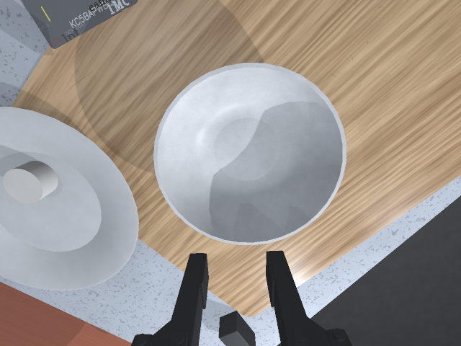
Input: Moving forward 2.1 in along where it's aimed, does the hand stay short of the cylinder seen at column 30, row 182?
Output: Yes.
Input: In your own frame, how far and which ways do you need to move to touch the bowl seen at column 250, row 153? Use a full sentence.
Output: Using the gripper's own axes, the move from the fingertips to the bowl seen at column 250, row 153 is 0.6 in to the right, 1.5 in up and 4.3 in forward.
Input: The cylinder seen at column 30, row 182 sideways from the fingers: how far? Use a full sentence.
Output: The lateral offset of the cylinder seen at column 30, row 182 from the gripper fingertips is 7.5 in to the left.
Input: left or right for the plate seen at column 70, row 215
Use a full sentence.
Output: To line up with the plate seen at column 70, row 215, the gripper must shift left.
